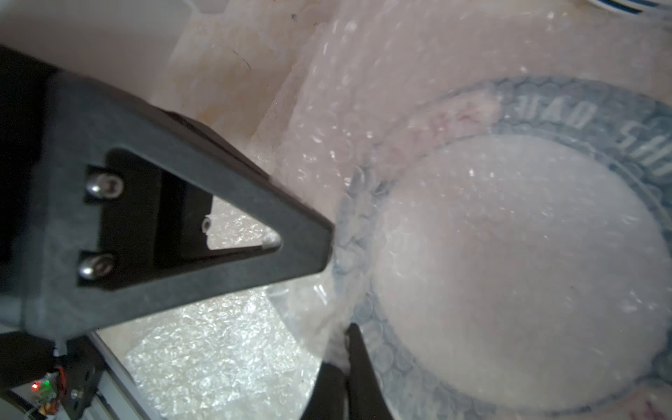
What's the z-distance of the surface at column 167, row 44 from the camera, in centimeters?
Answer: The surface at column 167, row 44 appears at a camera distance of 36.4 centimeters.
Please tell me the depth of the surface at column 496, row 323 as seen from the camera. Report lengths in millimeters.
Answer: The surface at column 496, row 323 appears at a camera distance of 144 millimeters.
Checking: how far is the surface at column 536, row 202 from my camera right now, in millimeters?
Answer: The camera is separated from the surface at column 536, row 202 by 141 millimeters.
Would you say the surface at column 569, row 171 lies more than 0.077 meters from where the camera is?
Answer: yes
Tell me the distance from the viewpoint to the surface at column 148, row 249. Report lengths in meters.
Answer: The distance from the camera to the surface at column 148, row 249 is 0.085 meters.
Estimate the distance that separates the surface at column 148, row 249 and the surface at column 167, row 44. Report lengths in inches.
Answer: The vector from the surface at column 148, row 249 to the surface at column 167, row 44 has a length of 16.6 inches.
